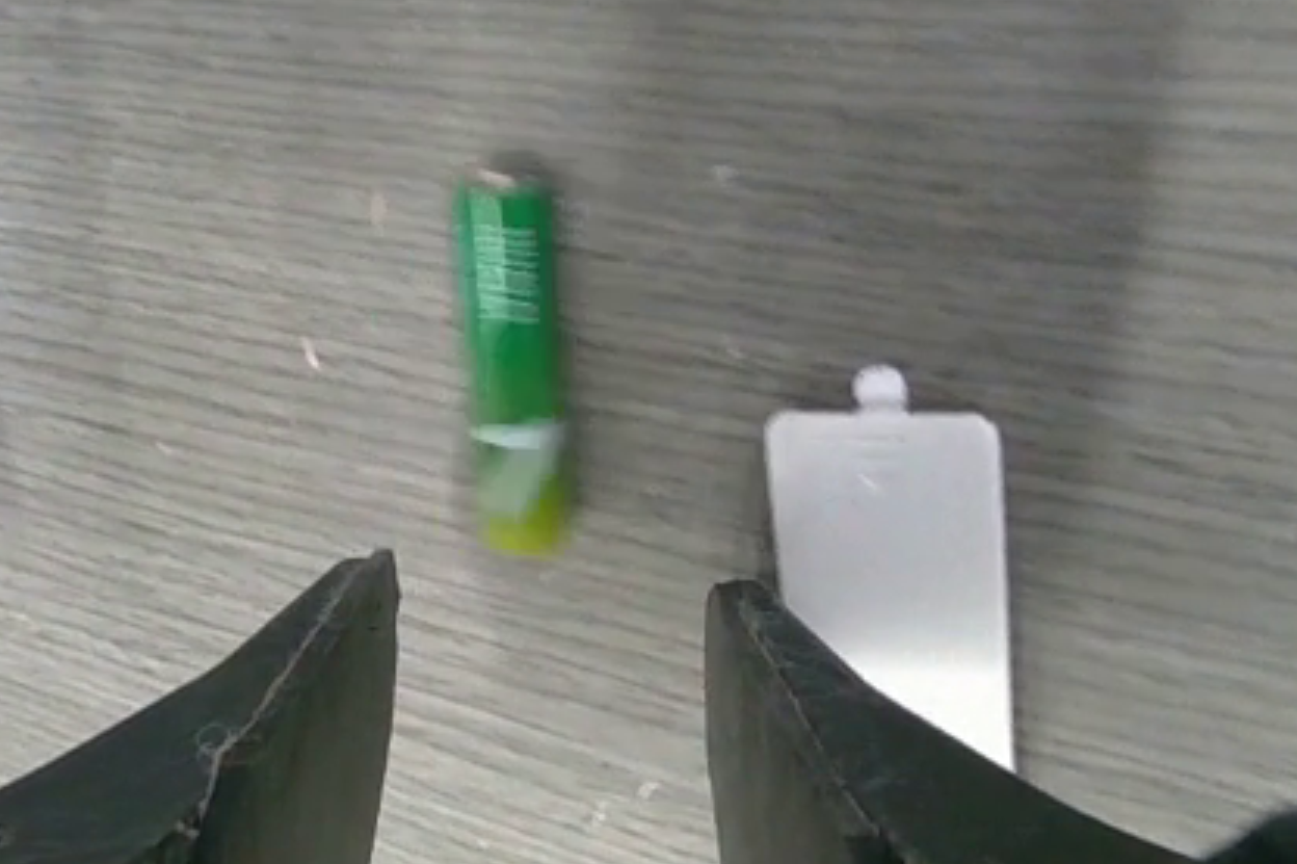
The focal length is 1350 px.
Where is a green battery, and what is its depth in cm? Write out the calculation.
Location: (503, 198)
Edges: (501, 160), (524, 549)
Size in the image = √((524 - 501)² + (549 - 160)²) = 390 px
Actual size ≈ 4.6 cm
Depth = focal length · actual size / size in the image = 1350 · 4.6 / 390 = 15.9 cm
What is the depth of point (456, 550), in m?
0.172
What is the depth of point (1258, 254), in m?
0.117
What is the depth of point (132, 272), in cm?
18.1
